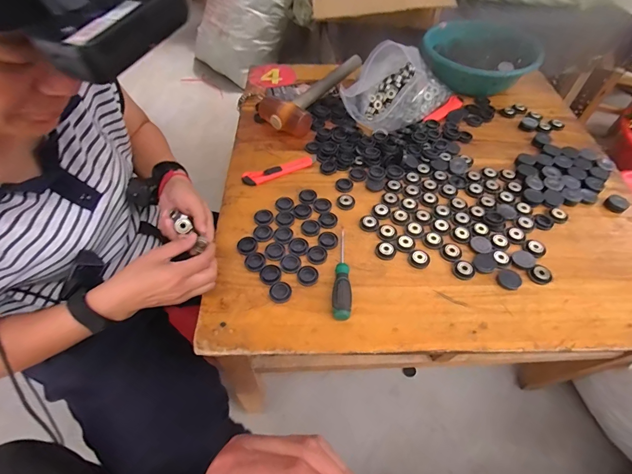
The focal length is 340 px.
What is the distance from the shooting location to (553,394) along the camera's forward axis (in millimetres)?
872

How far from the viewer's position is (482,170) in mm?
653

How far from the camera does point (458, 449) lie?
2.549ft

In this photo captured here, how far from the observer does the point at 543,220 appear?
1.910ft

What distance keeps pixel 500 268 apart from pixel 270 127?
0.524 metres

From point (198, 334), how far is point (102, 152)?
294 millimetres

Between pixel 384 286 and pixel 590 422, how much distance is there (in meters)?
0.744

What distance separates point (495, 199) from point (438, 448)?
584 millimetres

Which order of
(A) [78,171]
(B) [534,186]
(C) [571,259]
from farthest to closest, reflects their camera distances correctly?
(B) [534,186]
(C) [571,259]
(A) [78,171]

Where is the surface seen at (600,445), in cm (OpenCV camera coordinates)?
(66.4, 48.5, 79.8)

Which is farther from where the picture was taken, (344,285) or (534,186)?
(534,186)

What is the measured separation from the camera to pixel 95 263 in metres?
0.440

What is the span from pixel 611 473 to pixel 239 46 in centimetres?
197.8

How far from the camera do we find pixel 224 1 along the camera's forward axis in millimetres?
1600

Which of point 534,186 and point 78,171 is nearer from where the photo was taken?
point 78,171

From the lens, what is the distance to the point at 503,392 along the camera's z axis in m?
0.887

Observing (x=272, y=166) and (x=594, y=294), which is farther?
(x=272, y=166)

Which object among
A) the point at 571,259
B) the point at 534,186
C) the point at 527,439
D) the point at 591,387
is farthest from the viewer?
the point at 527,439

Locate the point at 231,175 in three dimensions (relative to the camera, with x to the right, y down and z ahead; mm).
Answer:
(-160, -117, 646)

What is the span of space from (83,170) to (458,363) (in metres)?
0.646

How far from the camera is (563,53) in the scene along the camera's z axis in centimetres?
123.7

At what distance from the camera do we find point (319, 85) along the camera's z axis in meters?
0.756

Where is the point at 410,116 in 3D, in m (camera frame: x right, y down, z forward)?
(0.201, -0.256, 0.729)
